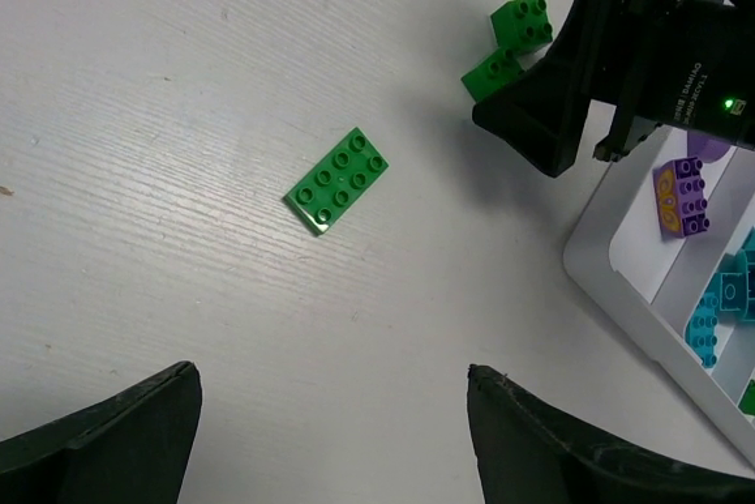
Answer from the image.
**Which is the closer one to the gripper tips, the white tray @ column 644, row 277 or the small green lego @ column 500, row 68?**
Looks like the small green lego.

